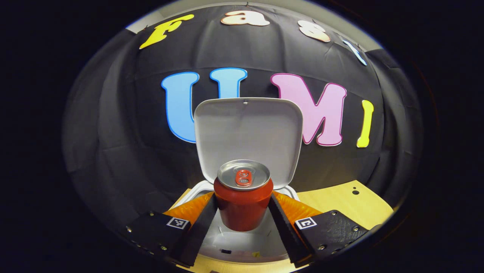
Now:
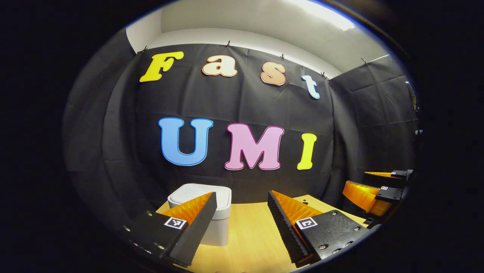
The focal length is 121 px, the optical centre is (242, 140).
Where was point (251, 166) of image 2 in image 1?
[307, 140]
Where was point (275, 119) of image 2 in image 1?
[332, 76]
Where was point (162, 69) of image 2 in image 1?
[167, 31]
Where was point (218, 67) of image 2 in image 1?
[243, 18]
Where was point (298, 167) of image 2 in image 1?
[358, 144]
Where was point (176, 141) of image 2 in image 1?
[188, 104]
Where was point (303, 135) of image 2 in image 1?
[363, 102]
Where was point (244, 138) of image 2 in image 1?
[298, 96]
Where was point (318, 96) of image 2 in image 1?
[365, 63]
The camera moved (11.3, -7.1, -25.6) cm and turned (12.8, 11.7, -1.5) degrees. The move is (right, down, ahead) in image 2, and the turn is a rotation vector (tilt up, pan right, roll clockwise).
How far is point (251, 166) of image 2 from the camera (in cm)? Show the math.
In image 1: (307, 140)
Lens distortion: too large to triangulate
Estimated depth ≈ 72.0 cm
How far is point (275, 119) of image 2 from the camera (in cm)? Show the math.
In image 1: (332, 76)
Lens distortion: too large to triangulate
Estimated depth ≈ 73.8 cm
